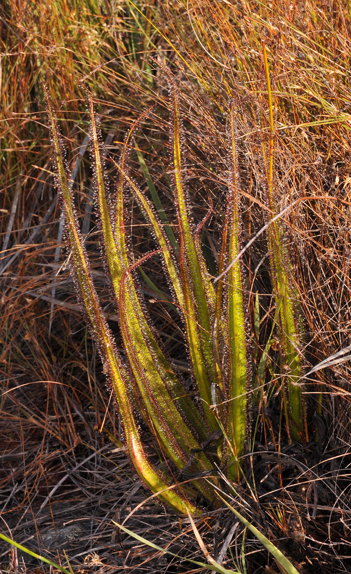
Query: Is the green leaf located at (236, 317) or the long strap-shaped leaf located at (106, 337) the larger object? Tell me briefly.
Result: The long strap-shaped leaf is the larger one.
Query: Along the viewing direction, how far away is the long strap-shaped leaf located at (106, 337) in millimetres? Tell me briefly.
Result: That's 668 mm.
